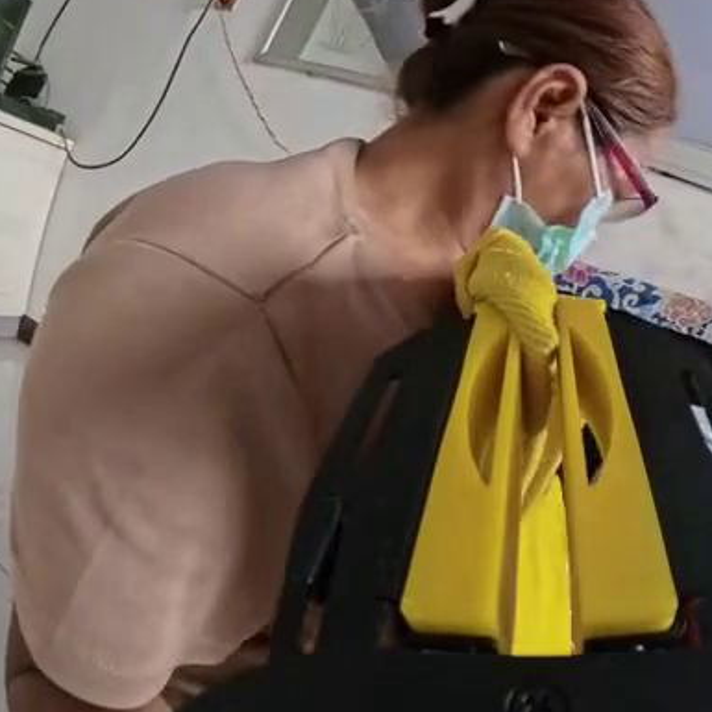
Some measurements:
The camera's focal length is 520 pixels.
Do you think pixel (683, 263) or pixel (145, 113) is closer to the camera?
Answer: pixel (683, 263)
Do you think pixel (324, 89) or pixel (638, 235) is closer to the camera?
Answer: pixel (638, 235)
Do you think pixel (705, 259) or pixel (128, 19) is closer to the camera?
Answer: pixel (705, 259)
